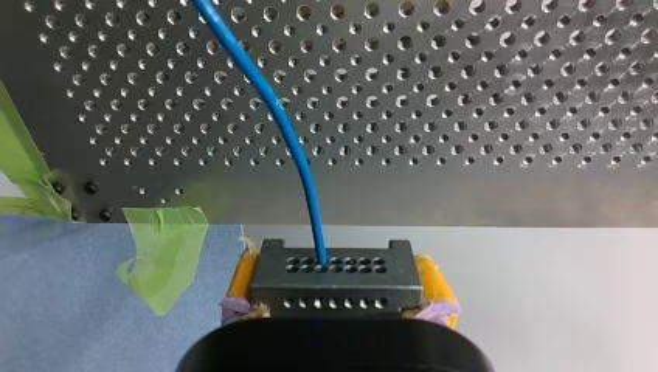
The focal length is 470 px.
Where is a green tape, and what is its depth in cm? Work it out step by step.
Pixel: (169, 228)
Edges: (154, 313), (167, 208)
Size in pixels = sqrt((167 - 154)**2 + (313 - 208)**2) = 106 px
Physical size ~ 8.8 cm
Depth = focal length * physical size / size in pixels = 470 * 8.8 / 106 = 39.0 cm
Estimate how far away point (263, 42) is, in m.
0.293
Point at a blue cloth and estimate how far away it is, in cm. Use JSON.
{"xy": [78, 326], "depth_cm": 54.1}
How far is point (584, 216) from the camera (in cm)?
36.8
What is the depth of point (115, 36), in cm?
29.8
